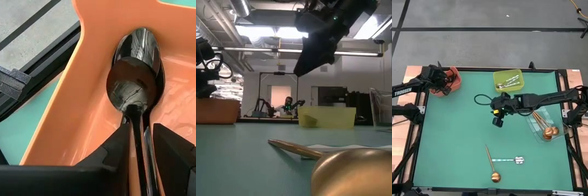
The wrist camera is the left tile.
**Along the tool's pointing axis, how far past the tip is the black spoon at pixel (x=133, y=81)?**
It's 23 mm.

